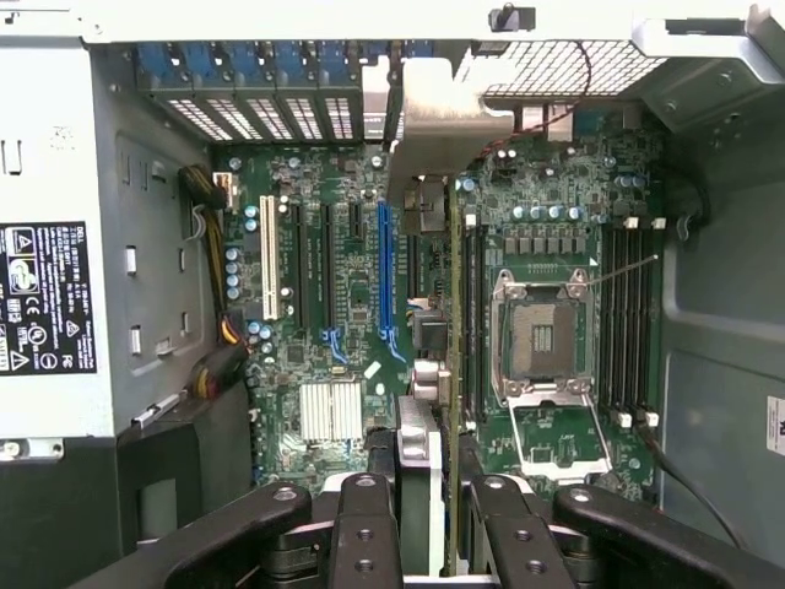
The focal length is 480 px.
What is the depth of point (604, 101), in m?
0.319
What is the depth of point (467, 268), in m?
0.351
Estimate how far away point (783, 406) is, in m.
0.257
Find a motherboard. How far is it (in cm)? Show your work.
Pixel: (341, 295)
Edges: (242, 316), (659, 304)
Apparent span = √((659 − 242)² + (316 − 304)²) = 417 px
Real span ≈ 30.9 cm
Depth = focal length × real span ÷ apparent span = 480 × 30.9 ÷ 417 = 35.6 cm
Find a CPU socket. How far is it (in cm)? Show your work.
Pixel: (541, 355)
Edges: (541, 284), (541, 401)
Apparent span = 401 − 284 = 117 px
Real span ≈ 8.6 cm
Depth = focal length × real span ÷ apparent span = 480 × 8.6 ÷ 117 = 35.3 cm
